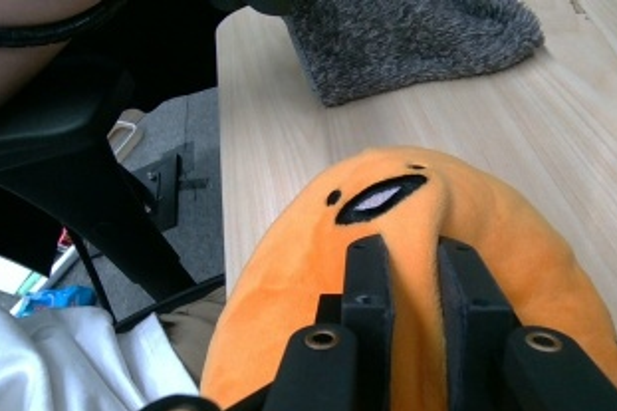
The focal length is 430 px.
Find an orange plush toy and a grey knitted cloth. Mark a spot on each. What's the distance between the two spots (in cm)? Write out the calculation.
Orange plush toy: at (403, 193), depth ≈ 11.8 cm
Grey knitted cloth: at (375, 44), depth ≈ 27.1 cm
Difference in the image plane ≈ 11.0 cm
Depth difference = 27.1 − 11.8 = 15.3 cm
Total distance = √(difference in the image plane² + depth difference²) = √(11.0² + 15.3²) = 18.8 cm
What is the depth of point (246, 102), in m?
0.334
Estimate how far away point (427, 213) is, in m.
0.107
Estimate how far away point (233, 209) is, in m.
0.278
